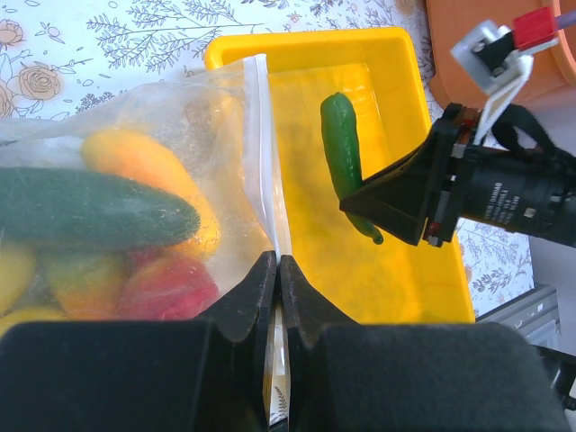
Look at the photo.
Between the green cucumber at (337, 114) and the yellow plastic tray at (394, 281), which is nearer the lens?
The green cucumber is nearer the lens.

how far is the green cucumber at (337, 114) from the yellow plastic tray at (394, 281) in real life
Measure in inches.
Around 9.4 inches, point to point.

